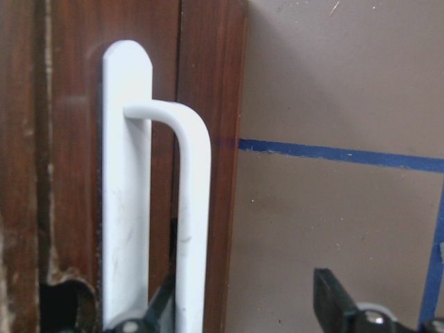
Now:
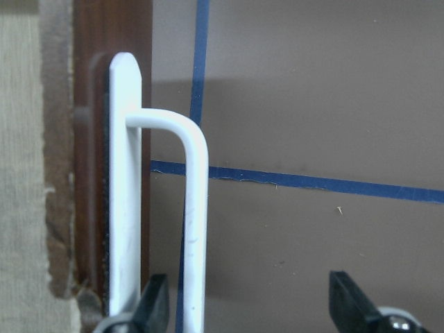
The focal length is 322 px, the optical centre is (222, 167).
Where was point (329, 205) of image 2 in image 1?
out of view
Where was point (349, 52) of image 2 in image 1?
out of view
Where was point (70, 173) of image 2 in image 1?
moved
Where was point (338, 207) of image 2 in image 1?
out of view
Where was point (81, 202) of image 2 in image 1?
on the gripper
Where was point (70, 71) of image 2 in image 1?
moved
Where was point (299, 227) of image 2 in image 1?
out of view
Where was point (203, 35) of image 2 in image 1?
out of view
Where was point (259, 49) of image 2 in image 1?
out of view
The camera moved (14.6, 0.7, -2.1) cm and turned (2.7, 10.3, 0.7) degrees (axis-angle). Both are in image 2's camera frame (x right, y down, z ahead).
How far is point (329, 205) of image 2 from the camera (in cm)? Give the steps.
Match in image 1: out of view, so can't triangulate
Depth by eye ≈ 25.4 cm
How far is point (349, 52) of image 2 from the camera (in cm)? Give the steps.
Match in image 1: out of view, so can't triangulate
Depth by eye ≈ 24.3 cm
